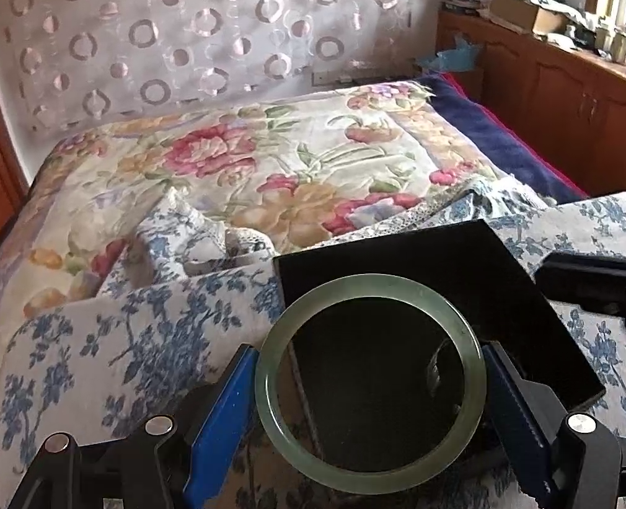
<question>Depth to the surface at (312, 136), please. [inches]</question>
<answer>Roughly 40.8 in from the viewpoint.</answer>
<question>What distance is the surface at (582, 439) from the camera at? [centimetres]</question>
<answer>About 5.5 cm.</answer>
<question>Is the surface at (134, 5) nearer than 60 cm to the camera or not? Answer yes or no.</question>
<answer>No.</answer>
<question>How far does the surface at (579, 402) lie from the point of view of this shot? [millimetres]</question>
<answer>135 mm or so.</answer>
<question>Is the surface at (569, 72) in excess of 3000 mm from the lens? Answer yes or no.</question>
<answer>No.</answer>
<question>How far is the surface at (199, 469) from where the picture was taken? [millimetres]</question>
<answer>Roughly 69 mm.</answer>
